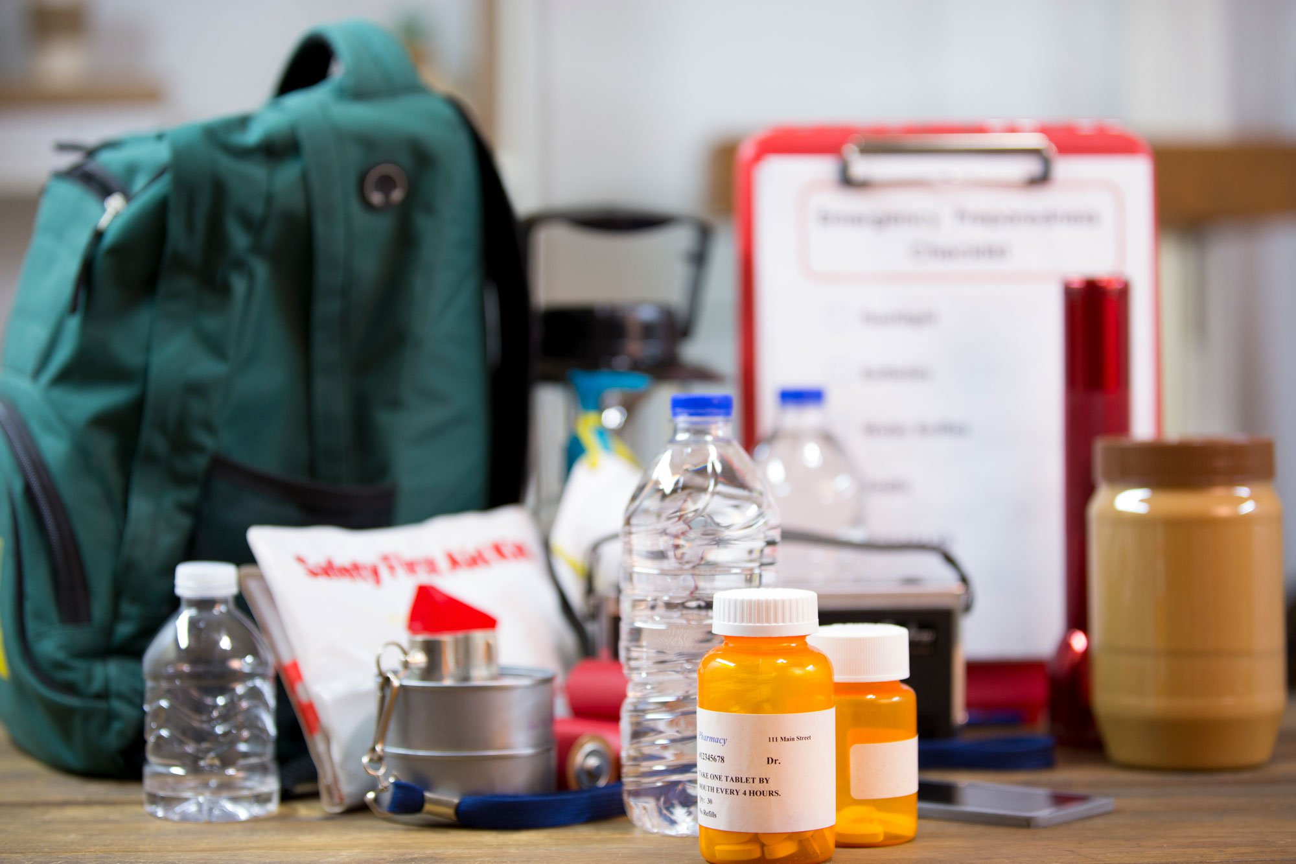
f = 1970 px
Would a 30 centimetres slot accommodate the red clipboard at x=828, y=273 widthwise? Yes
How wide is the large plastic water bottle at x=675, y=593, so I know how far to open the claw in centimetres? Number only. 6.8
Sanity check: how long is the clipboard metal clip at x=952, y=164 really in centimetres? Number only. 12.4
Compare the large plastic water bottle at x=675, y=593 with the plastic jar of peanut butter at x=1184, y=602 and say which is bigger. large plastic water bottle
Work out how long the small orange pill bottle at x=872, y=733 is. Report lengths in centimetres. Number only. 9.3
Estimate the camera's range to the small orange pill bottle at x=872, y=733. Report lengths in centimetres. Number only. 82.1
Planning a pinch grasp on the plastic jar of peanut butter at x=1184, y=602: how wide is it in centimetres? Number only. 9.3
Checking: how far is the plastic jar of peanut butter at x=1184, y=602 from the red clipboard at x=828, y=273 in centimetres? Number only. 29.3
